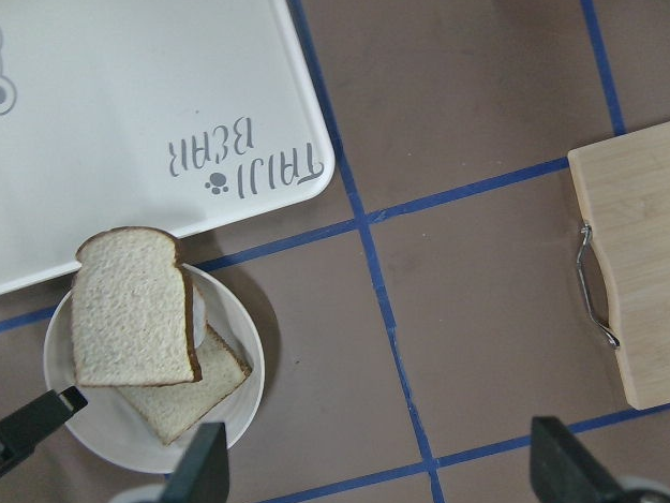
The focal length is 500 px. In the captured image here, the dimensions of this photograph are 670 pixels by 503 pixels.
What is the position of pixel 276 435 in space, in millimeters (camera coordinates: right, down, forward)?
(-56, 176, 476)

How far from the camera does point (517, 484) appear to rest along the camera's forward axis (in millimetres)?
470

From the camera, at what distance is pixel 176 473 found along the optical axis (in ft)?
0.38

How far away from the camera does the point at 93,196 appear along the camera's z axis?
1.496 feet

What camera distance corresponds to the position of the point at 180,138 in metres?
0.45

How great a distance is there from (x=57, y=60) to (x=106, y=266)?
0.630ft

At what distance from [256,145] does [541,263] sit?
0.904 feet

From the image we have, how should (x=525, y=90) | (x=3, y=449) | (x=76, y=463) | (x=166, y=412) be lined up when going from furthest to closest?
(x=76, y=463)
(x=166, y=412)
(x=525, y=90)
(x=3, y=449)

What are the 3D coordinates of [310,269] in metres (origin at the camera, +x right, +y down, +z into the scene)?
(-0.023, 0.017, 0.456)

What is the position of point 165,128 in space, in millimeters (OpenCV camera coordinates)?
(-151, -110, 446)

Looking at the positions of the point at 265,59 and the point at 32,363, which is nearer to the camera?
the point at 265,59

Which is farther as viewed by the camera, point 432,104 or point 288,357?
point 288,357

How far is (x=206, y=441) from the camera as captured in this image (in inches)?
5.22

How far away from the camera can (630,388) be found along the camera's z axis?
44.2 cm

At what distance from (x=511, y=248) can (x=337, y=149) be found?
0.18 metres

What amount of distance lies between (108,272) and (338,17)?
29.2 cm

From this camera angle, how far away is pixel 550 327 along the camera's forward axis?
1.482 feet

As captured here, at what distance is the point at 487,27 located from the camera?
0.42 m

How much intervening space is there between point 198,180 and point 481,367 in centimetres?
30.9

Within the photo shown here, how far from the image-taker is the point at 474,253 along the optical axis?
447mm

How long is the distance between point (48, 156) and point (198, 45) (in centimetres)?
17.0

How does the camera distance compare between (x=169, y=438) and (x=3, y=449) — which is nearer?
(x=3, y=449)

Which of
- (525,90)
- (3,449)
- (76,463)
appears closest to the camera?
(3,449)
